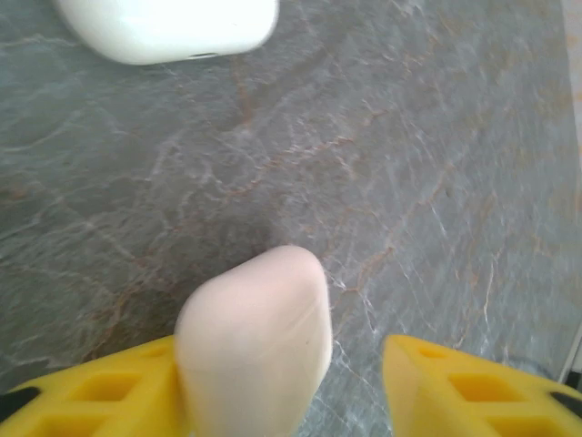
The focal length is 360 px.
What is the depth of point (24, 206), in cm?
7.7
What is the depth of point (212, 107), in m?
0.11
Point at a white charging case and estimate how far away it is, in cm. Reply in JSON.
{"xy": [136, 32], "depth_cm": 7.9}
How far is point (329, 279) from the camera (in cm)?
13.9
